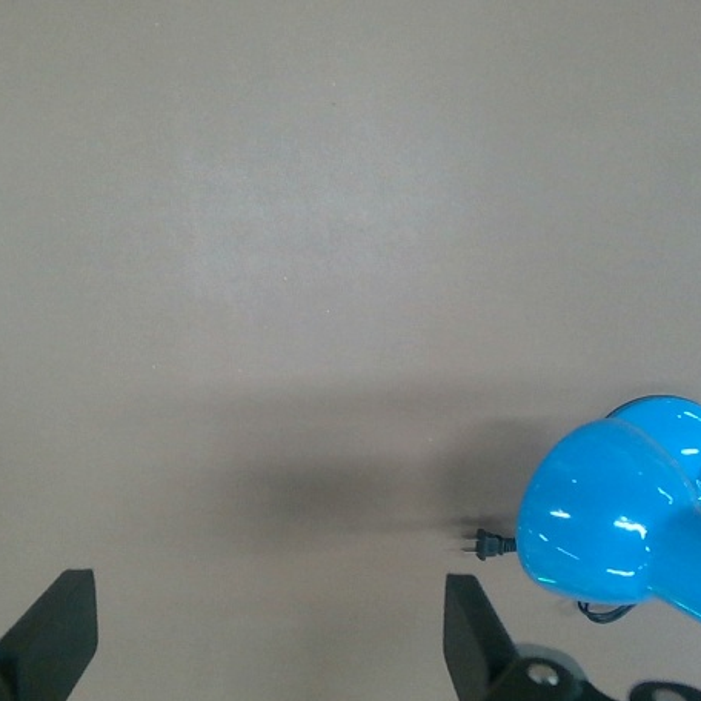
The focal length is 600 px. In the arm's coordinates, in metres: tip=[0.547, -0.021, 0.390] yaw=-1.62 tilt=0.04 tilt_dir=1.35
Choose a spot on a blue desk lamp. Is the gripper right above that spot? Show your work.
Blue desk lamp: pixel (621, 526)
Where the gripper would land: (317, 388)
Offset right in the image: about 0.173 m
Offset up in the image: about -0.046 m
Image right, in the arm's axes = (cos(yaw), sin(yaw)) = (cos(-1.62), sin(-1.62)) = (-0.049, -0.999)
Image up, in the arm's axes = (-sin(yaw), cos(yaw)) = (0.999, -0.049)
Move = offset right * image right + offset up * image up = 0.173 * (-0.049, -0.999) + (-0.046) * (0.999, -0.049) = (-0.054, -0.171) m
Target = tip + move = (0.547, -0.021) + (-0.054, -0.171) = (0.493, -0.192) m
Distance to move = sqrt((-0.054)^2 + (-0.171)^2) = 0.179 m
Lined up (within 0.02 m)? 0.179 >= 0.02, so no
